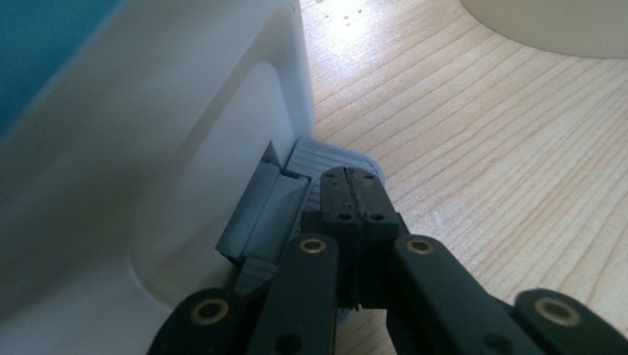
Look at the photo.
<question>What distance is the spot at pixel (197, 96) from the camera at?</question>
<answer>I'd estimate 66 millimetres.</answer>
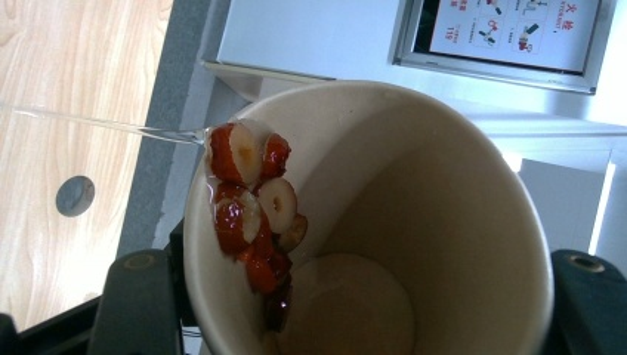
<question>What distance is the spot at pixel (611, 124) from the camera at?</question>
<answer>I'd estimate 1260 millimetres.</answer>
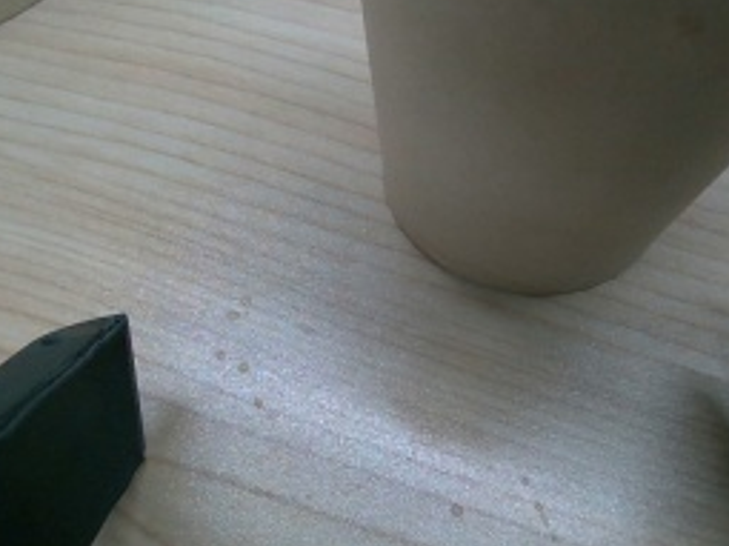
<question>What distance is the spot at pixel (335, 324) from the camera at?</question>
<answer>I'd estimate 108 millimetres.</answer>
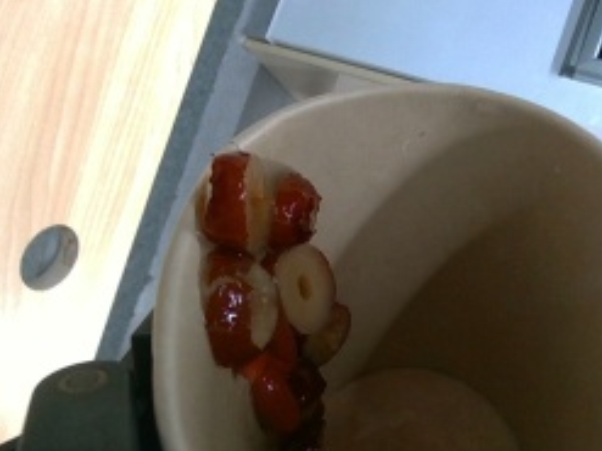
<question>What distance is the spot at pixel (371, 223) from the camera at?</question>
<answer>I'd estimate 116 millimetres.</answer>
